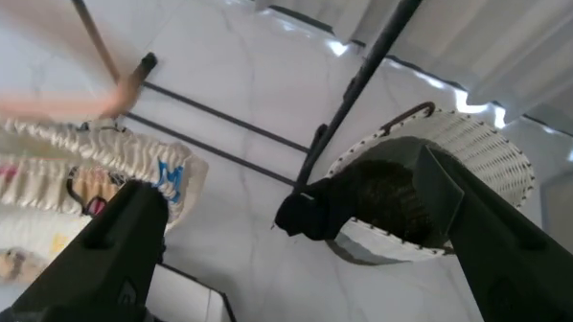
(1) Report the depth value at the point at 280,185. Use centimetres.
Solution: About 109.2 cm
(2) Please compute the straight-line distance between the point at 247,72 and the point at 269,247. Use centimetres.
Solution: About 70.4 cm
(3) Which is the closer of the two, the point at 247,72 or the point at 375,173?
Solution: The point at 375,173
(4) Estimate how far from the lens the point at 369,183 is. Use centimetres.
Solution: About 107.1 cm
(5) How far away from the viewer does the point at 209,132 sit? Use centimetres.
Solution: About 112.4 cm
